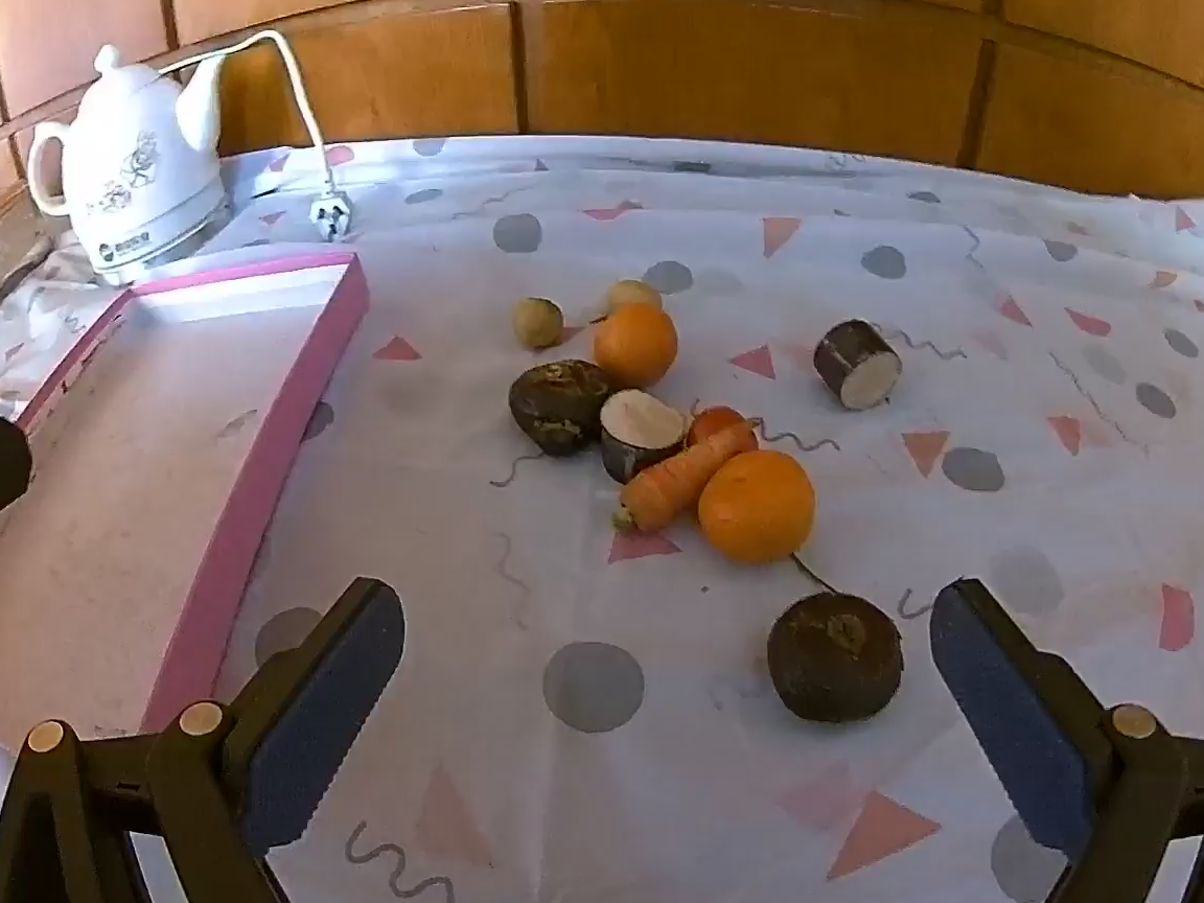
Suppose the white floral electric kettle at (x=142, y=197) gets towed away from the produce at (x=554, y=399). Which side of the white floral electric kettle at (x=142, y=197) is at the back, right or left? -> Right.
To start with the leftmost of the two items in the image, which should the arm pick up, the white floral electric kettle at (x=142, y=197) or the produce at (x=554, y=399)? -> The white floral electric kettle.
If this picture were rotated 90 degrees counterclockwise, which of the produce at (x=554, y=399) or the white floral electric kettle at (x=142, y=197) would be further left? -> The white floral electric kettle.
